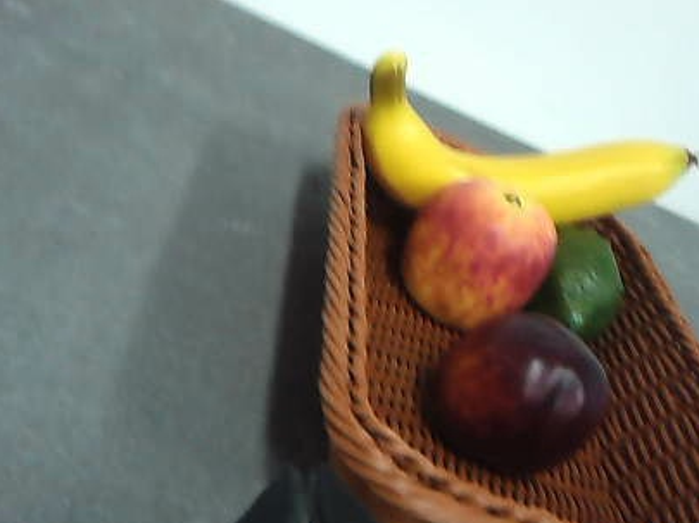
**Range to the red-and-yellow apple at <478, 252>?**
approximately 36.2cm

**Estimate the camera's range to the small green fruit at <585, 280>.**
approximately 39.9cm

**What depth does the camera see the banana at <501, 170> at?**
approximately 42.8cm

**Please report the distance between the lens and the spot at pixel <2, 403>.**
approximately 24.6cm

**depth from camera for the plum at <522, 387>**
approximately 28.6cm

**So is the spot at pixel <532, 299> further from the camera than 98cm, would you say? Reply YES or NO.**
NO

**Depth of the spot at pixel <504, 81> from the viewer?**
approximately 73.3cm

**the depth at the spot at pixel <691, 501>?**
approximately 32.3cm

